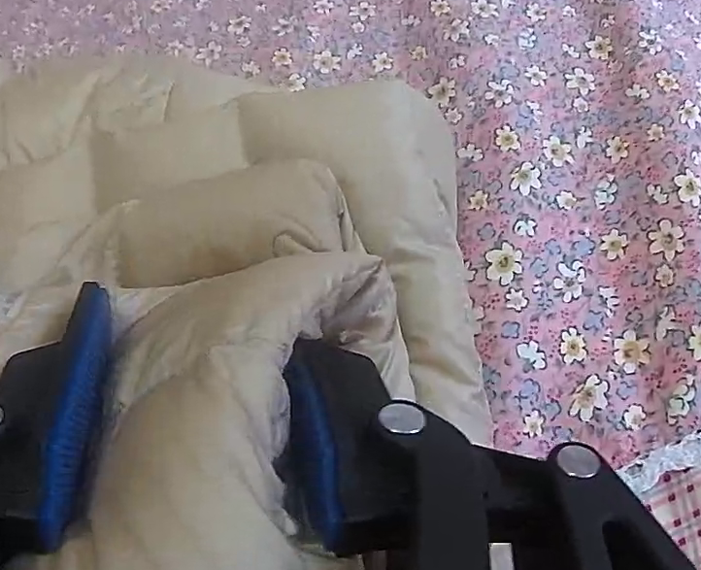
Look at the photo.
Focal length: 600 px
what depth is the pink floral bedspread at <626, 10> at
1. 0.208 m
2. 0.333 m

1

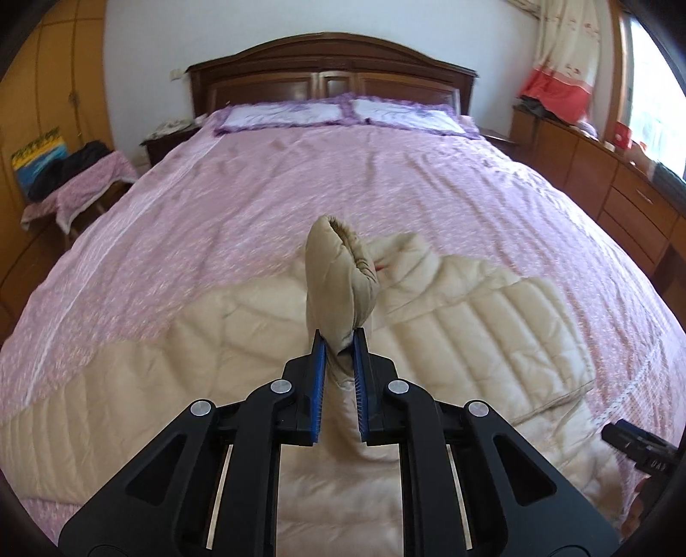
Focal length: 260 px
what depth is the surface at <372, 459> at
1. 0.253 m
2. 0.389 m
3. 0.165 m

3

